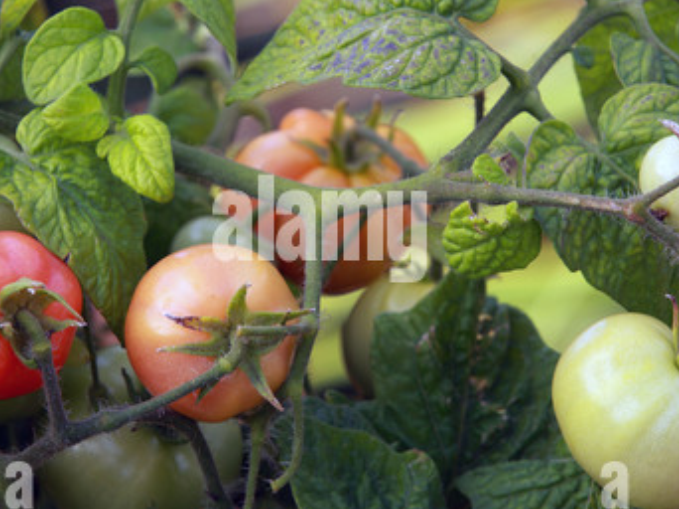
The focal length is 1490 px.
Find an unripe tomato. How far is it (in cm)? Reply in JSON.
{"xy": [130, 462], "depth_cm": 51.5}
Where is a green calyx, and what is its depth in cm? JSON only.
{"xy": [241, 339], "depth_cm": 43.7}
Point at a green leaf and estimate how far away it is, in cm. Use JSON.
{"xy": [614, 177], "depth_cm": 47.7}
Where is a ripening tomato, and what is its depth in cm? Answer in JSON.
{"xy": [328, 169], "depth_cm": 59.6}
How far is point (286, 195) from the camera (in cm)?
49.3
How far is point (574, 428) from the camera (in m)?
0.45
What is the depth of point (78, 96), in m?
0.48
